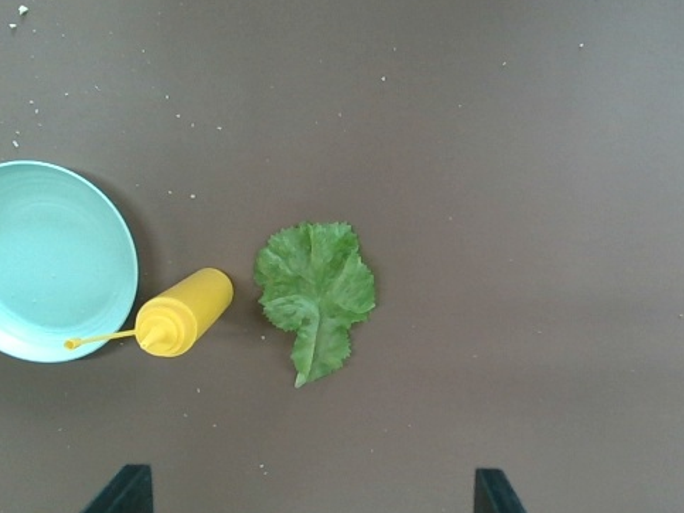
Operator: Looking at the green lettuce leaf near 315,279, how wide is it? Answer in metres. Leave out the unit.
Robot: 0.110
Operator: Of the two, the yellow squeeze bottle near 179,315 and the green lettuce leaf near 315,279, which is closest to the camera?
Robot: yellow squeeze bottle
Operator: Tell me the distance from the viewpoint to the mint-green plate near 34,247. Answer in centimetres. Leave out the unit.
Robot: 54.6
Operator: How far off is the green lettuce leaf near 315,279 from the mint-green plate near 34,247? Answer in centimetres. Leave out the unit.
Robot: 28.4
